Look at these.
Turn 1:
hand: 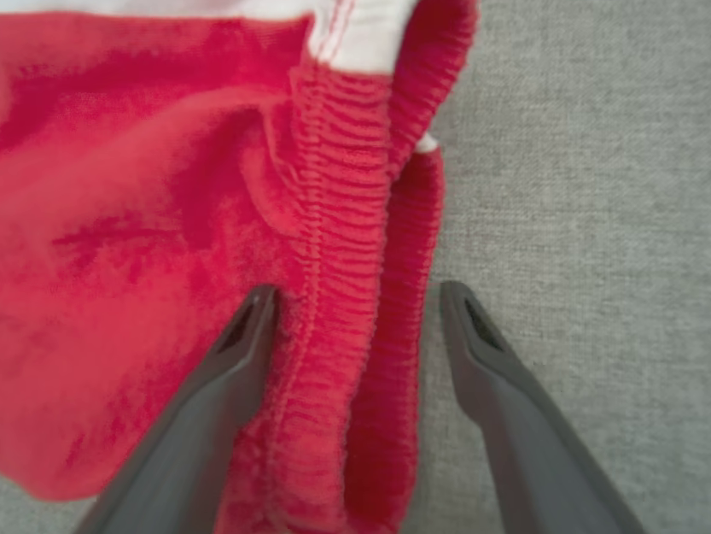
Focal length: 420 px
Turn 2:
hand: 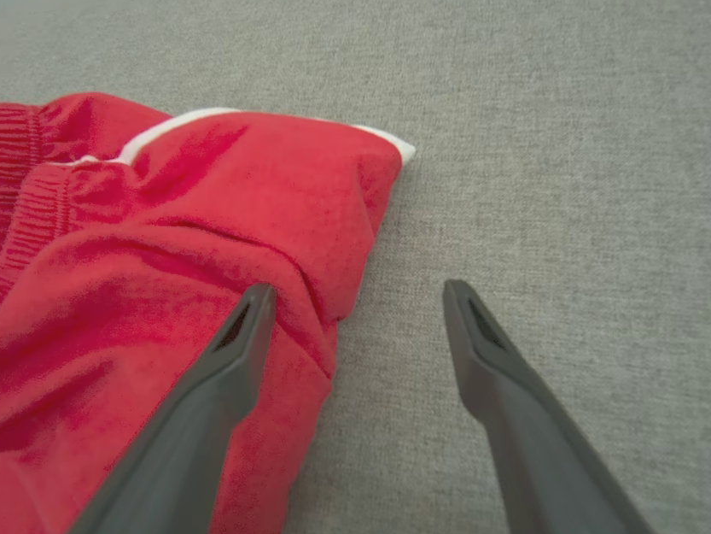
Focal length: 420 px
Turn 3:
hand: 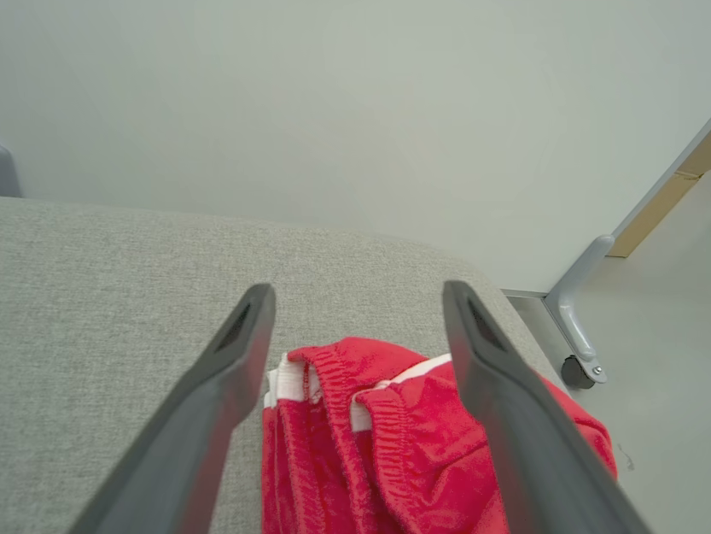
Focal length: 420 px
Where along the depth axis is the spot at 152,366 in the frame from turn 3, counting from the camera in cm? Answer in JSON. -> {"answer_cm": 20.4}
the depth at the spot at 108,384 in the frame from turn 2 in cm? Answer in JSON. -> {"answer_cm": 10.9}
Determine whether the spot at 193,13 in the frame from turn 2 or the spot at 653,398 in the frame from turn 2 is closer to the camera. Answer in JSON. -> {"answer": "spot at 653,398 in the frame from turn 2"}
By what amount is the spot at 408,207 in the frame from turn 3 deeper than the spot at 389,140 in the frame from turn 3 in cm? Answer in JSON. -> {"answer_cm": 9.0}
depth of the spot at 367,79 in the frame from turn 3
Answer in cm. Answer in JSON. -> {"answer_cm": 51.1}
